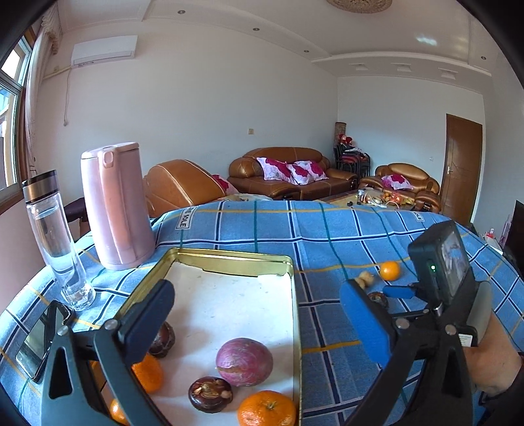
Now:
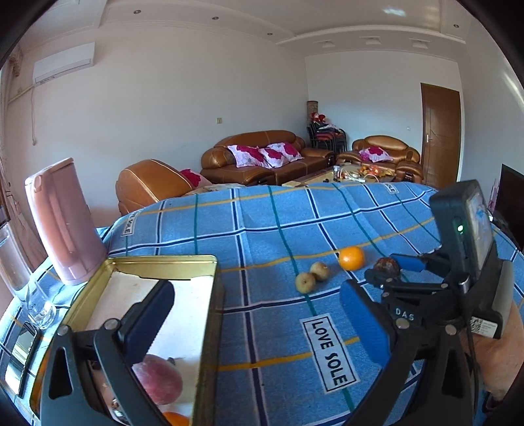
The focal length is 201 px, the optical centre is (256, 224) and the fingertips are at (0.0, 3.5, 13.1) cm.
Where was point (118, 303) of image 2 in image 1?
[183, 292]
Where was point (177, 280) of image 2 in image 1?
[243, 276]
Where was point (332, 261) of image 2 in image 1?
[373, 272]
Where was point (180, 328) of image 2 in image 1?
[253, 318]
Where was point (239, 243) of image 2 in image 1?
[296, 249]
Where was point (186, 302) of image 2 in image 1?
[255, 295]
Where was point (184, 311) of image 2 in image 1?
[255, 303]
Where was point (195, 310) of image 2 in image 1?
[266, 303]
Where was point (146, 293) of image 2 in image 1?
[213, 285]
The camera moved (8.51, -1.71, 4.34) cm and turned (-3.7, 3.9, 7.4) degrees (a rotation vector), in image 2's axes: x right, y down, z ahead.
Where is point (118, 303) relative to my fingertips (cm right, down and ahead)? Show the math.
In image 1: (183, 292)
Lens distortion: too large to triangulate
Estimated depth ≈ 22.2 cm
Right of the camera ≈ -19.8 cm
Down from the camera ≈ 11.5 cm
From the fingertips = (right, down, depth) - fingertips = (-19.8, 11.5, 22.2) - (0.0, 3.5, 13.1) = (-19.8, 8.0, 9.1) cm
Between the fingers? no
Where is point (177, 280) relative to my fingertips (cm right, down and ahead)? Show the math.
In image 1: (243, 276)
Lens distortion: too large to triangulate
Estimated depth ≈ 27.5 cm
Right of the camera ≈ -11.7 cm
Down from the camera ≈ 8.4 cm
From the fingertips = (right, down, depth) - fingertips = (-11.7, 8.4, 27.5) - (0.0, 3.5, 13.1) = (-11.7, 4.9, 14.4) cm
Between the fingers? no
